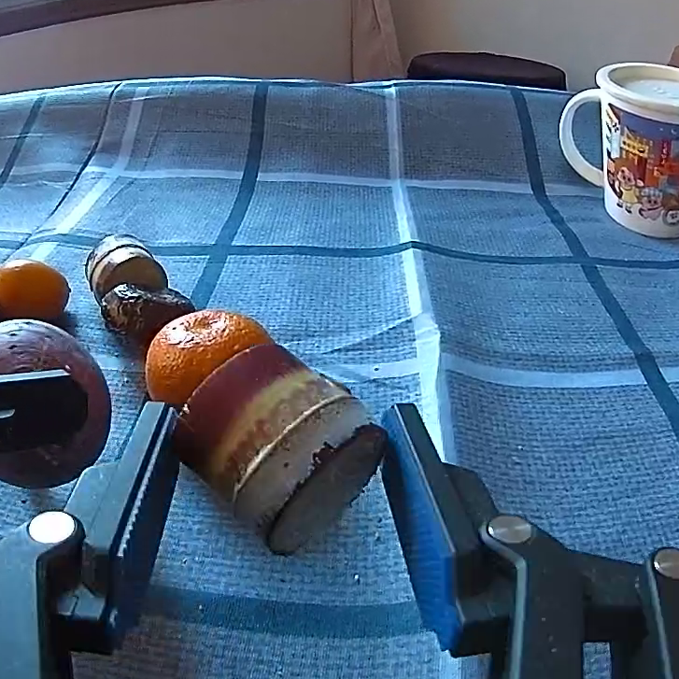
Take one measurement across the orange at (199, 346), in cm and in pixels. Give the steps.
True size ≈ 4.1 cm
Edges: (147, 385), (241, 315)
Size in pixels = √((241 - 147)² + (385 - 315)²) = 117 px
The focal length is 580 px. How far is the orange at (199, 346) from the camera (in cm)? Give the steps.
Distance from the camera = focal length × true size / size in pixels = 580 × 4.1 / 117 = 20.3 cm
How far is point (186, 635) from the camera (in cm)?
12.8
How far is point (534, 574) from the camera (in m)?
0.064
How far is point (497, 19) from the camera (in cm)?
218.7
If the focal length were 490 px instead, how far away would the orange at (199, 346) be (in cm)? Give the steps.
Distance from the camera = focal length × true size / size in pixels = 490 × 4.1 / 117 = 17.2 cm
